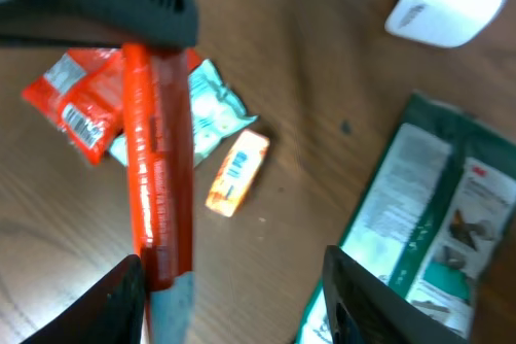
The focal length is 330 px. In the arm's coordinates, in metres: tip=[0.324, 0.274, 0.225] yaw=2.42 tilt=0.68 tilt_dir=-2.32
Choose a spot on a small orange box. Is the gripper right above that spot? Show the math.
Small orange box: pixel (245, 158)
Where the gripper would land: (220, 254)
Gap right in the image ~ 0.019 m
Gap up in the image ~ 0.081 m
Image right, in the arm's axes = (cos(yaw), sin(yaw)) = (cos(2.42), sin(2.42)) = (-0.751, 0.661)
Image up, in the arm's axes = (-sin(yaw), cos(yaw)) = (-0.661, -0.751)
Move = gap right * image right + gap up * image up = 0.019 * (-0.751, 0.661) + 0.081 * (-0.661, -0.751) = (-0.068, -0.048) m
Target = tip + move = (0.324, 0.274) + (-0.068, -0.048) = (0.256, 0.226) m
Length of the move = sqrt((-0.068)**2 + (-0.048)**2) = 0.083 m
Lined up (within 0.02 m)? 0.083 >= 0.02, so no
